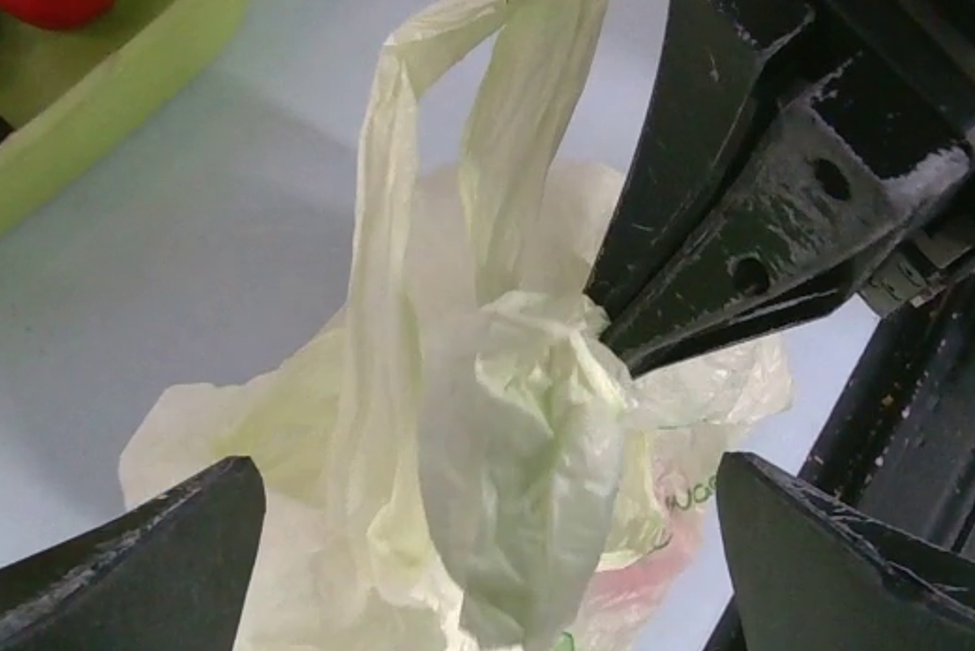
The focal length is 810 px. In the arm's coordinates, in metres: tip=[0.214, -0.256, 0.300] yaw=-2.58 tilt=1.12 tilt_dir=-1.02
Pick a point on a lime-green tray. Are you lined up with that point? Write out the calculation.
Lime-green tray: at (194, 6)
Where the gripper would land if lowered straight down: (486, 476)
Gap right in the picture ~ -0.148 m
Gap up in the picture ~ 0.269 m
Picture right, in the arm's axes = (cos(yaw), sin(yaw)) = (cos(-2.58), sin(-2.58)) = (-0.846, -0.533)
Picture up, in the arm's axes = (-sin(yaw), cos(yaw)) = (0.533, -0.846)
Move = gap right * picture right + gap up * picture up = -0.148 * (-0.846, -0.533) + 0.269 * (0.533, -0.846) = (0.269, -0.149) m
New position = tip + move = (0.214, -0.256) + (0.269, -0.149) = (0.483, -0.405) m
Distance to move = sqrt(0.269**2 + (-0.149)**2) = 0.308 m
Lined up (within 0.02 m)? 0.308 >= 0.02, so no
